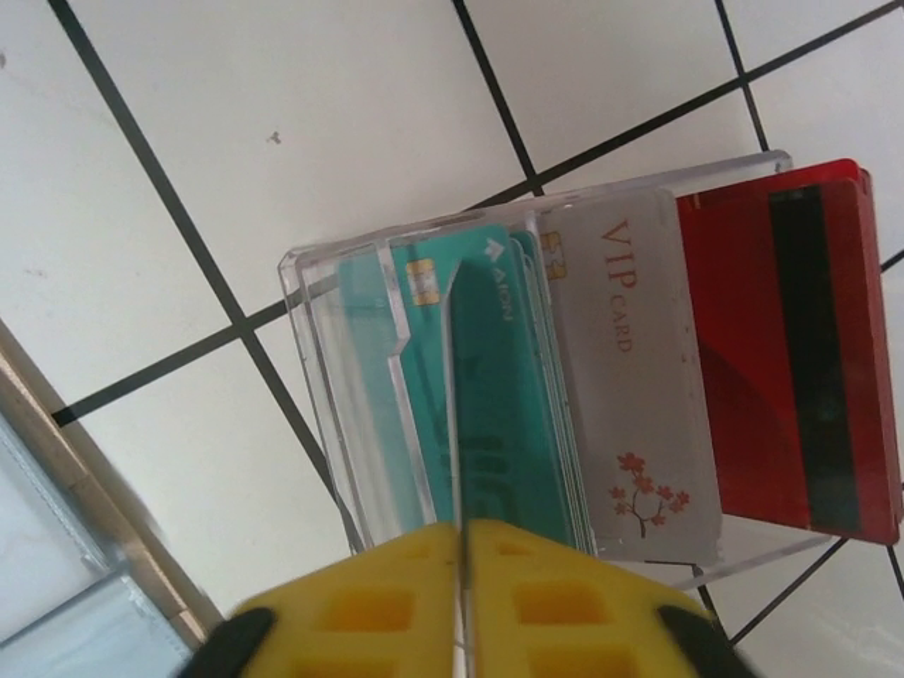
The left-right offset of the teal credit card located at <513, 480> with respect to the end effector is 0.012 meters to the right.
